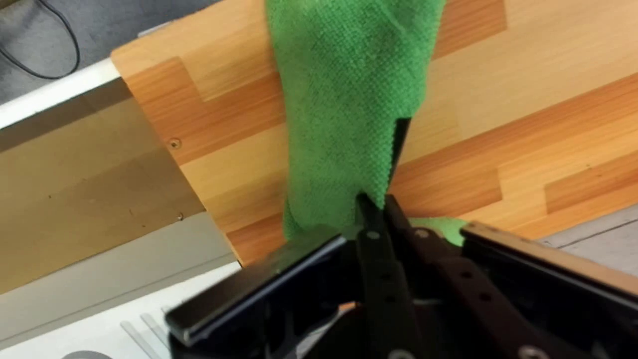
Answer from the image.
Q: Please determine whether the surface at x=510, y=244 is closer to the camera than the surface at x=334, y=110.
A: yes
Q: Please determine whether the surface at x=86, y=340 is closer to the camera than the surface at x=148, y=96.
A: no
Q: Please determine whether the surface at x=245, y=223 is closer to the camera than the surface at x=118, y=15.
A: yes
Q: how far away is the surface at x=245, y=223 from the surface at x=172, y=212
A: 14.1 cm
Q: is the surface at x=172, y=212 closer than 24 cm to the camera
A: no
